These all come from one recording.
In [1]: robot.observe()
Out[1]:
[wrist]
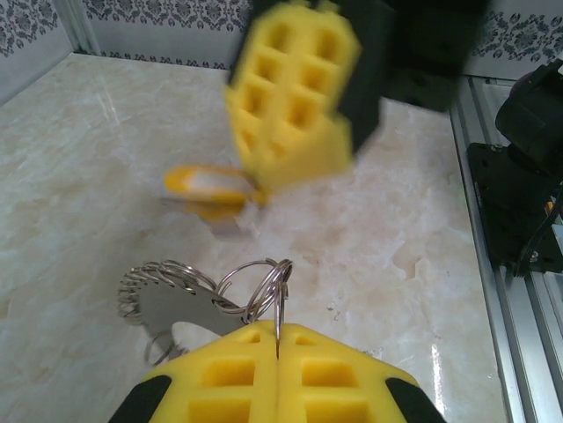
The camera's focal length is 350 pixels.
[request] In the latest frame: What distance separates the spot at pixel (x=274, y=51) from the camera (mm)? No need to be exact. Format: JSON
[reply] {"value_mm": 125}
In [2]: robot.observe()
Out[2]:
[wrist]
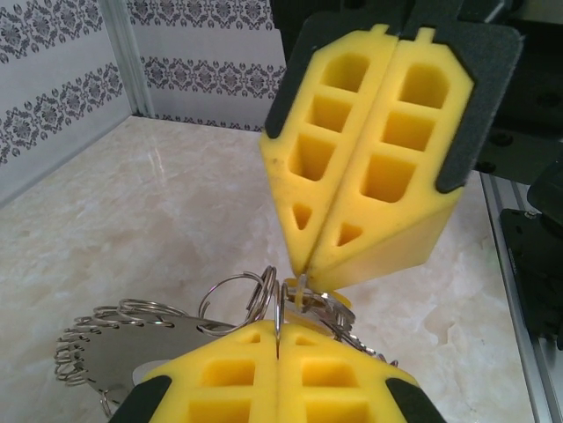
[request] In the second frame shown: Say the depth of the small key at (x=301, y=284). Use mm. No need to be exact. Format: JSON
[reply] {"value_mm": 86}
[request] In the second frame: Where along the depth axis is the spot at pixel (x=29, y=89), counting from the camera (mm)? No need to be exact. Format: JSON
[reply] {"value_mm": 579}
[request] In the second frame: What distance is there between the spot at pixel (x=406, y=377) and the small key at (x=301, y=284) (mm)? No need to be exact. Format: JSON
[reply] {"value_mm": 31}
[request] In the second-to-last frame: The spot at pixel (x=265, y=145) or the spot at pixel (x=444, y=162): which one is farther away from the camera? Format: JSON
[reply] {"value": "spot at pixel (x=444, y=162)"}
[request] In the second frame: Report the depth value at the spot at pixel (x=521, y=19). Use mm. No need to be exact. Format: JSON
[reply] {"value_mm": 91}
